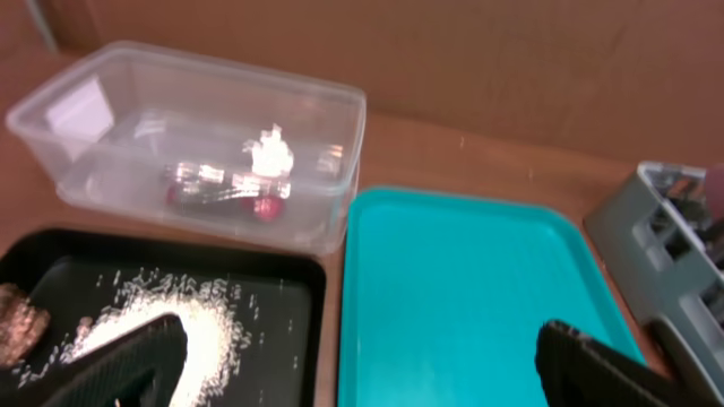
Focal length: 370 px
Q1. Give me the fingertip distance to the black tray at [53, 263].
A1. About 0.377 meters from the black tray.

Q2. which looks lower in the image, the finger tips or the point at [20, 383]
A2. The point at [20, 383] is lower in the image.

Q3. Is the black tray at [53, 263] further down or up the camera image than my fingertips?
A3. In the camera image, the black tray at [53, 263] appears further up.

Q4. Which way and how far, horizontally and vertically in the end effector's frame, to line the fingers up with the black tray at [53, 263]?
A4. The gripper should go 0.288 meters left and 0.127 meters down.

